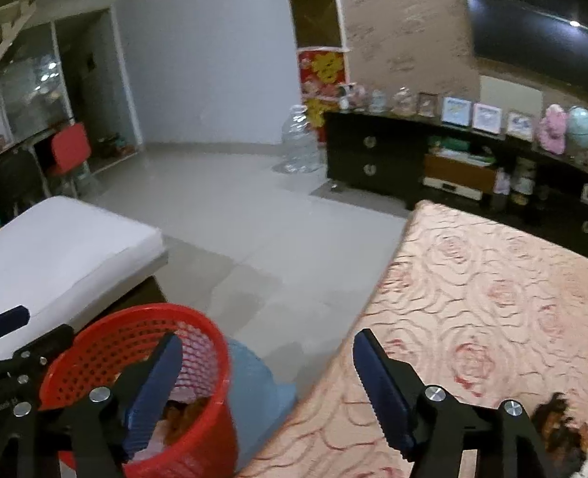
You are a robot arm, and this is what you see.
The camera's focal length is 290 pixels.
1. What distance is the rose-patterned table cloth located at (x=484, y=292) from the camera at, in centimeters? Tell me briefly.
Depth: 36 cm.
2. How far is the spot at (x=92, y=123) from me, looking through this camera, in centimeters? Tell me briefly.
It's roughly 366 cm from the lens.
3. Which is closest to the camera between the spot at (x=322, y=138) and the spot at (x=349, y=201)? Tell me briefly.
The spot at (x=349, y=201), by the look of it.
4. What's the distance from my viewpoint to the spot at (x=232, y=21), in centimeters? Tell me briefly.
About 177 cm.
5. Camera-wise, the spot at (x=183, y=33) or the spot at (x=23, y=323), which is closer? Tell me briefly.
The spot at (x=23, y=323).
